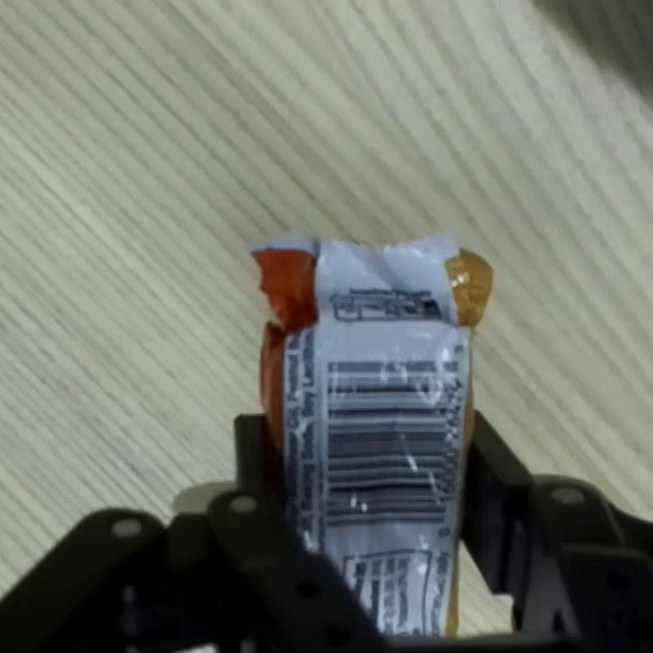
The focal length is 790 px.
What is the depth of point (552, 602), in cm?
10.2
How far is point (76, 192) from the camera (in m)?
0.211
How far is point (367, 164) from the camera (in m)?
0.202
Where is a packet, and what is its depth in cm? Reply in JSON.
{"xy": [365, 372], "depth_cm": 14.3}
